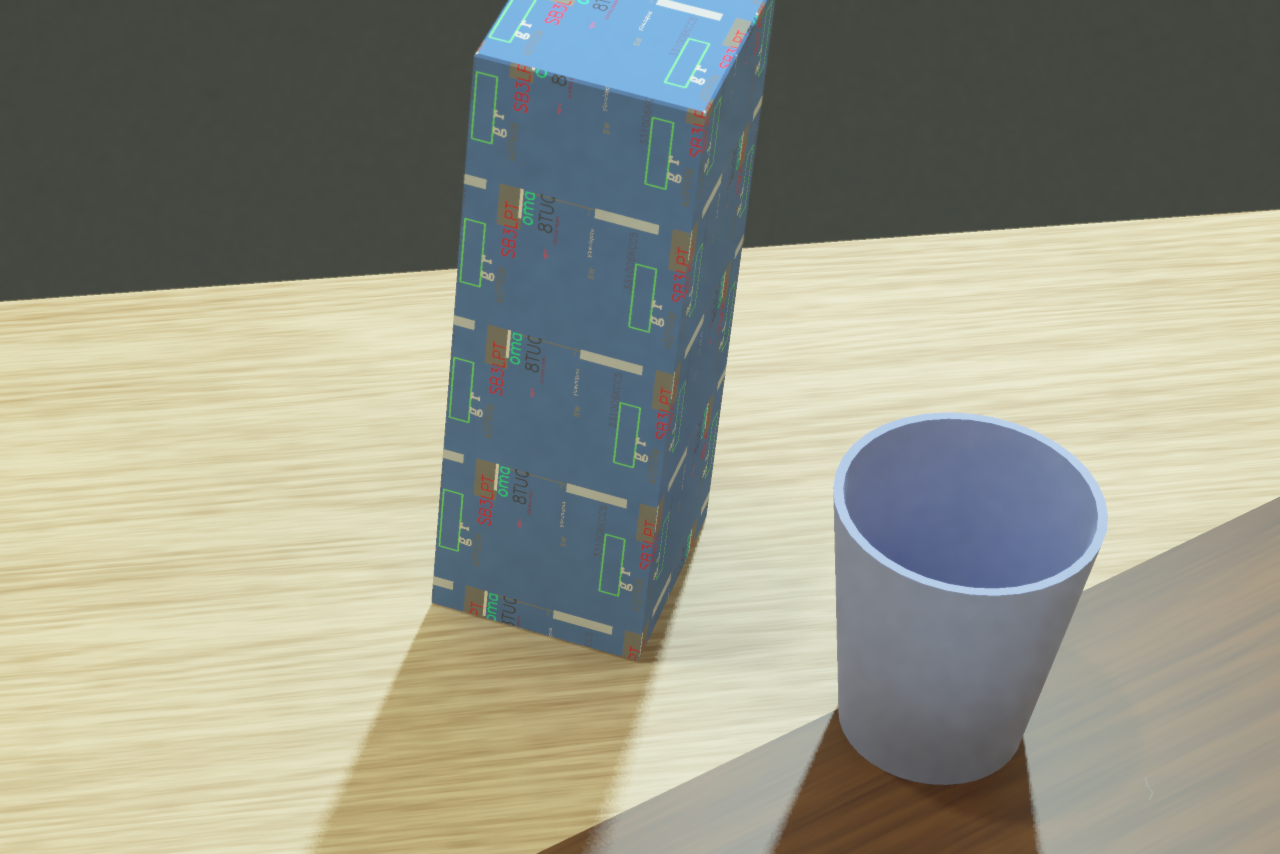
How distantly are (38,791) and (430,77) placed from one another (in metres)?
1.791

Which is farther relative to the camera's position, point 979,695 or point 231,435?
point 231,435

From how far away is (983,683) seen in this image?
1271 millimetres

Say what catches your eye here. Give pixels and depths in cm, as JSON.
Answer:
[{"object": "box", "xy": [594, 307], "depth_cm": 125.5}]

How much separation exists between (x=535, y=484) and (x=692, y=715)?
89 millimetres

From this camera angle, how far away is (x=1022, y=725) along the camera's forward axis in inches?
51.38

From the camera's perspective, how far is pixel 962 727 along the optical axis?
4.219 ft

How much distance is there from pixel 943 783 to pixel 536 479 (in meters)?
0.157

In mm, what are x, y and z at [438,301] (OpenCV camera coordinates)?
(-70, -43, 1468)

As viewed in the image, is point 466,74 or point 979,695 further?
point 466,74

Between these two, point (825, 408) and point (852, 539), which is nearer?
point (852, 539)

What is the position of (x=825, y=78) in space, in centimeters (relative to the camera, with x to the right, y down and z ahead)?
(13.4, -25.2, 306.8)

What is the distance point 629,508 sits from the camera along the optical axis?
1299mm

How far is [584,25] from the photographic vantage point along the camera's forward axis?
122.8cm

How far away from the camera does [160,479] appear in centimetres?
138.4

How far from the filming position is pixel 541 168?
123.0 cm

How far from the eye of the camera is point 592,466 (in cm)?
129.4

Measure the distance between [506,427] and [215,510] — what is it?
5.07 inches
